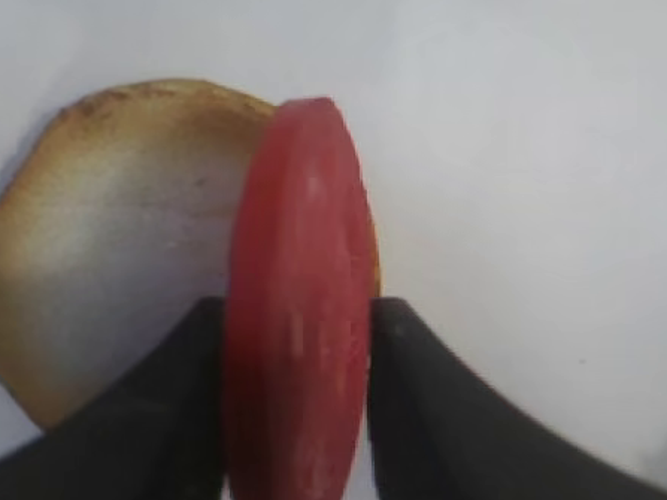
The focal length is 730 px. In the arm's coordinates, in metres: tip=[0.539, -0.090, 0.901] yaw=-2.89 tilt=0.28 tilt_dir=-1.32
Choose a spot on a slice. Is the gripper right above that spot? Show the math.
Slice: at (105, 236)
Going straight down, the gripper lands at: (304, 352)
Gap right in the picture ≈ -0.045 m
Gap up in the picture ≈ 0.013 m
Picture right, in the arm's axes = (cos(yaw), sin(yaw)) = (cos(-2.89), sin(-2.89)) = (-0.969, -0.249)
Picture up, in the arm's axes = (-sin(yaw), cos(yaw)) = (0.249, -0.969)
Move = gap right * picture right + gap up * picture up = -0.045 * (-0.969, -0.249) + 0.013 * (0.249, -0.969) = (0.047, -0.001) m
Target = tip + move = (0.539, -0.090) + (0.047, -0.001) = (0.586, -0.091) m
Length of the move = sqrt(0.047^2 + (-0.001)^2) = 0.047 m
Lined up (within 0.02 m)? 0.047 >= 0.02, so no
